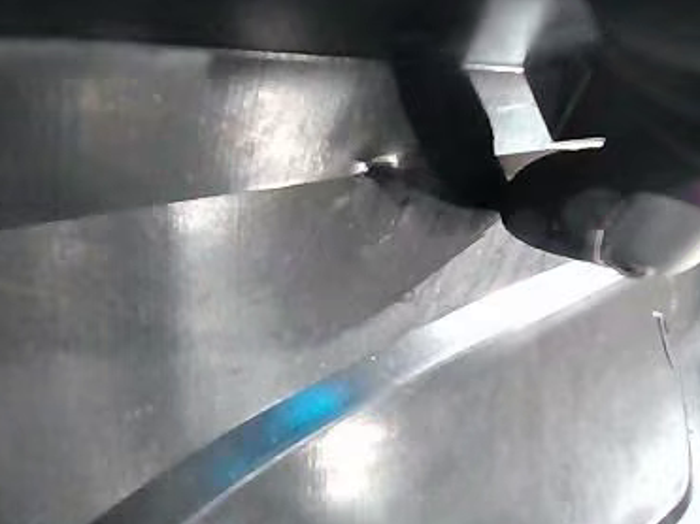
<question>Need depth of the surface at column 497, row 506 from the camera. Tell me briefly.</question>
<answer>About 13.3 centimeters from the camera.</answer>
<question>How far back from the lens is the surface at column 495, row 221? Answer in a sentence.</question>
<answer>It's 13.8 centimeters away.</answer>
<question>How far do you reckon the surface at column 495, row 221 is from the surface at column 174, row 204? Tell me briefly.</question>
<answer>8.3 centimeters</answer>
